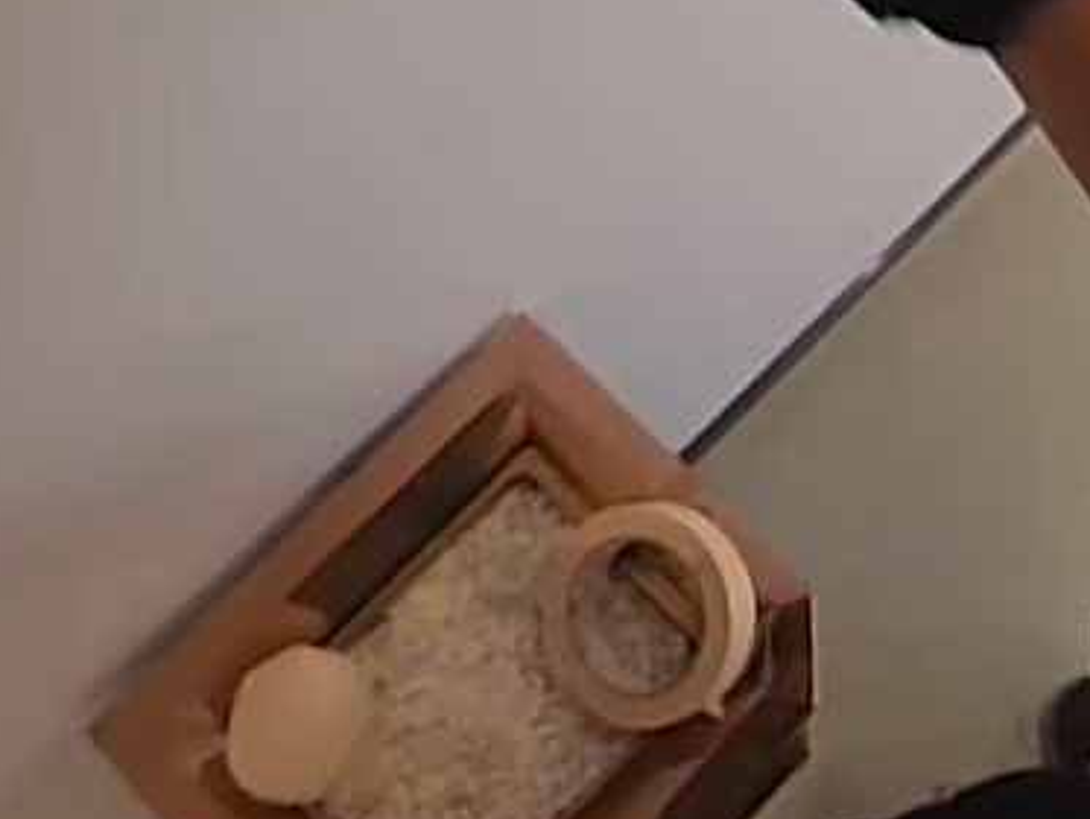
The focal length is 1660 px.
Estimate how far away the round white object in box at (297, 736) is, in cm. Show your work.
Edges: (297, 644), (297, 808)
Real span ≈ 8.4 cm
Span in pixels = 808 − 644 = 164 px
Distance from the camera = focal length × real span ÷ span in pixels = 1660 × 8.4 ÷ 164 = 85.0 cm
